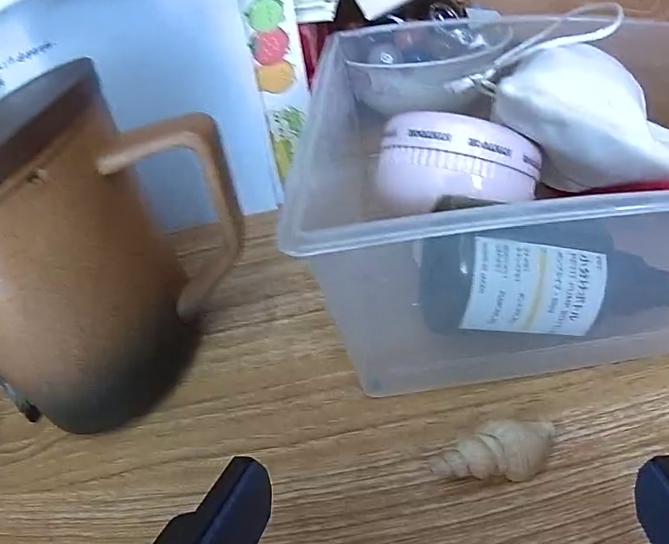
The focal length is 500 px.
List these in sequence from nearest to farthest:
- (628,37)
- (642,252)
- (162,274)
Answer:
(642,252) → (162,274) → (628,37)

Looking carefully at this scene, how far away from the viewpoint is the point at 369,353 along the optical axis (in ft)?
0.47

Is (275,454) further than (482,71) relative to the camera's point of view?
No

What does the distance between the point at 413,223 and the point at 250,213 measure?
0.16 meters

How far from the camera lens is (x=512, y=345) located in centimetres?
14.0

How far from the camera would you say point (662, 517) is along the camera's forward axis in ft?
0.24

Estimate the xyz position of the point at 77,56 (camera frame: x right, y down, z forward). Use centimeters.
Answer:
(-12.8, -10.3, 19.9)

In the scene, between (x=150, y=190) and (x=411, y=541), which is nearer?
(x=411, y=541)

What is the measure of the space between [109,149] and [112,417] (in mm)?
96

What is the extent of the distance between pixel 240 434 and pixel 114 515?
0.06m

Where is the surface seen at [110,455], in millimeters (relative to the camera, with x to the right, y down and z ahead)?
(-90, 66, 169)

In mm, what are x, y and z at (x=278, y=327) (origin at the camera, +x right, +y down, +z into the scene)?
(-22, 21, 195)

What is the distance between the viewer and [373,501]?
136 mm

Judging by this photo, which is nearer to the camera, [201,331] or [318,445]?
[318,445]

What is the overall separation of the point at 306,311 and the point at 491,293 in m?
0.09

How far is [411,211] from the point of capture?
0.17m

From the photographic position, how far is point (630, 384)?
0.14m

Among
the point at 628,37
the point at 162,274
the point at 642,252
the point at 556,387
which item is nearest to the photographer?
the point at 642,252

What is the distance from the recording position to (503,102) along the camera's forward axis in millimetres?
140

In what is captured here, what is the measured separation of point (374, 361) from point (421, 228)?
2.13 inches

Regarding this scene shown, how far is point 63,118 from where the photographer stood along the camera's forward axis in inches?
4.68

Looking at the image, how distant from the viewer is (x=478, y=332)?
0.14 meters

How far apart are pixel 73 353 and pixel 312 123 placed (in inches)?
4.21
